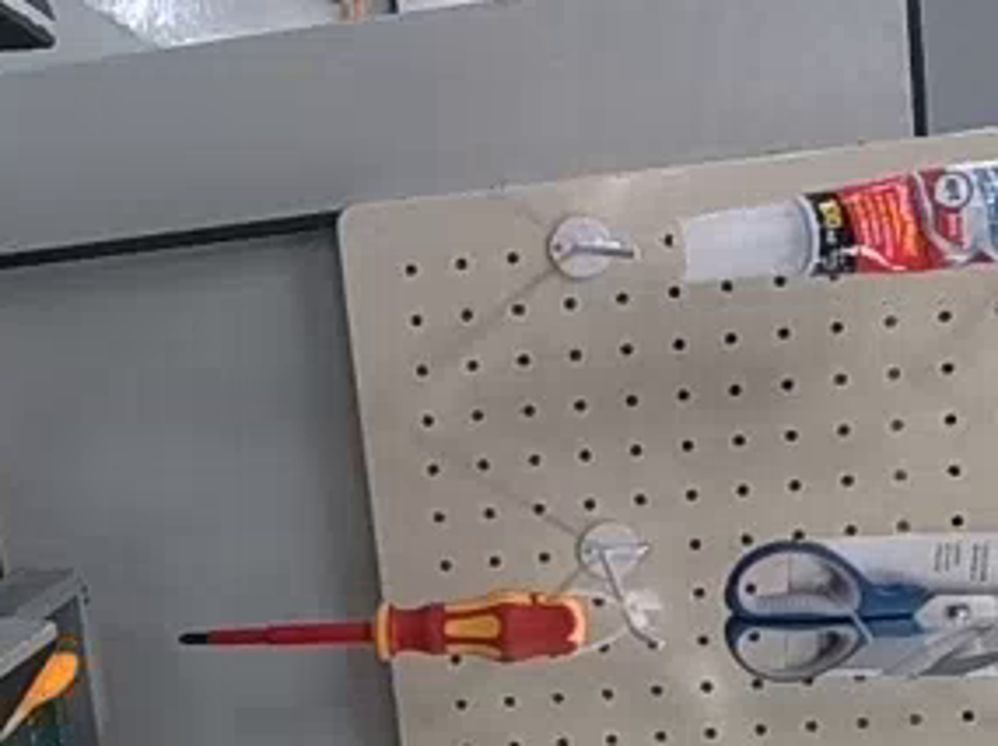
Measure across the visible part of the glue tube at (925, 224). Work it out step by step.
Physical size ≈ 4.2 cm
Edges: (922, 170), (928, 268)
Apparent size = sqrt((928 - 922)^2 + (268 - 170)^2) = 98 px
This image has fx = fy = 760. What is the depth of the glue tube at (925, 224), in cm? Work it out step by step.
Depth = focal length * physical size / apparent size = 760 * 4.2 / 98 = 32.6 cm
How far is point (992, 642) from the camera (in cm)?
34.6
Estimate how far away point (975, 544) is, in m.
0.34
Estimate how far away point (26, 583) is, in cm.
30.5
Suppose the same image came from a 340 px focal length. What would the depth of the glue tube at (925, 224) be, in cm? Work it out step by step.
Depth = focal length * physical size / apparent size = 340 * 4.2 / 98 = 14.6 cm
